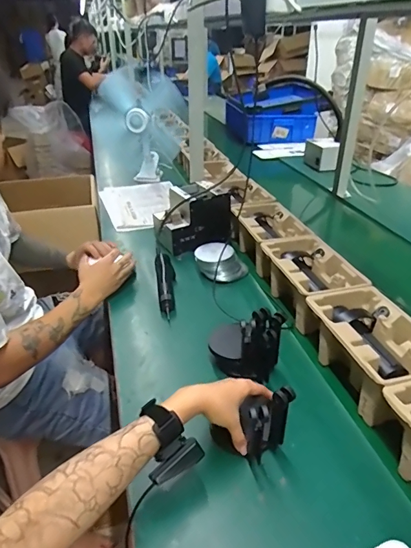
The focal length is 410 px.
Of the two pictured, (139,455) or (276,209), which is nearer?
(139,455)

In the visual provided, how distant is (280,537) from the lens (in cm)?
48.0

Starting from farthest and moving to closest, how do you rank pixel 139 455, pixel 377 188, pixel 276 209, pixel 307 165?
1. pixel 307 165
2. pixel 377 188
3. pixel 276 209
4. pixel 139 455

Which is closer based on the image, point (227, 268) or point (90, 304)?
point (90, 304)

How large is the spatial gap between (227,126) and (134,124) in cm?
121.4

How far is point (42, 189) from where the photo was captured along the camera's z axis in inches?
58.35

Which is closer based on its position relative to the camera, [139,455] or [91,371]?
[139,455]

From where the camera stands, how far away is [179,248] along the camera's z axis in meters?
1.079

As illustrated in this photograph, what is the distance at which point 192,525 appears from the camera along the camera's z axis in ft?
1.685

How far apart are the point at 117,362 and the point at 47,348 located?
6.44 inches

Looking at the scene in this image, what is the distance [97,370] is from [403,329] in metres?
0.697

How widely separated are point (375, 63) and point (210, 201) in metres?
1.732

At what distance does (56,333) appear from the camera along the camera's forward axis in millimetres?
807

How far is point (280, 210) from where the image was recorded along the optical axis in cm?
110.6

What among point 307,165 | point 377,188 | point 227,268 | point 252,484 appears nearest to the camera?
point 252,484

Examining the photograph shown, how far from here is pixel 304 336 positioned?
81.0cm

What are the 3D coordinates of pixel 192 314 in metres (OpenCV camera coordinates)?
(-0.028, 0.090, 0.902)

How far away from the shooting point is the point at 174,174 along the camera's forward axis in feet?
5.703

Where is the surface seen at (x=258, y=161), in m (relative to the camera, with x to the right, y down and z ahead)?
(0.261, -0.553, 1.989)

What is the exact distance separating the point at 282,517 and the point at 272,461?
76 millimetres

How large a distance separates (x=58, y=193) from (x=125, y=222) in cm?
35.0

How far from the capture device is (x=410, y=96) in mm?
2121

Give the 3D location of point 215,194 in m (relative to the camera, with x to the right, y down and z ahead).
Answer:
(0.027, -0.210, 1.075)
